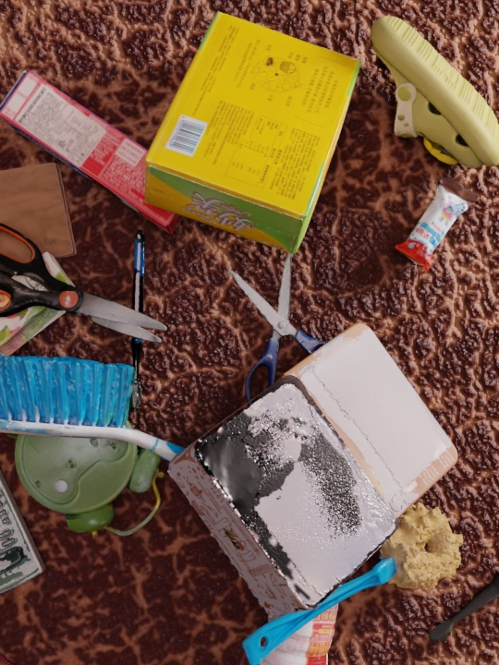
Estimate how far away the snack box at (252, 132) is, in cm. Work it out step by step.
Opposite edges: (283, 33), (214, 227)
Physical size parallel to the image plane ≈ 20.1 cm
Size in the image = sqrt((283 - 214)^2 + (227 - 33)^2) = 206 px
Focal length ≈ 850 px
Depth = focal length * physical size / size in the image = 850 * 20.1 / 206 = 82.9 cm
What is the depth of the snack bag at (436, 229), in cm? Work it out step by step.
Opposite edges: (462, 185), (411, 258)
Physical size parallel to the image plane ≈ 9.3 cm
Size in the image = sqrt((462 - 411)^2 + (258 - 185)^2) = 89 px
Depth = focal length * physical size / size in the image = 850 * 9.3 / 89 = 88.8 cm
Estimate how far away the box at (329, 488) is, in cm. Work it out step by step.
Opposite edges: (222, 549), (422, 399)
Physical size parallel to the image plane ≈ 23.5 cm
Size in the image = sqrt((422 - 222)^2 + (549 - 399)^2) = 250 px
Depth = focal length * physical size / size in the image = 850 * 23.5 / 250 = 79.9 cm
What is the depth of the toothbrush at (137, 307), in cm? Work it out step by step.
Opposite edges: (139, 229), (135, 409)
Physical size parallel to the image plane ≈ 18.5 cm
Size in the image = sqrt((139 - 135)^2 + (409 - 229)^2) = 180 px
Depth = focal length * physical size / size in the image = 850 * 18.5 / 180 = 87.4 cm
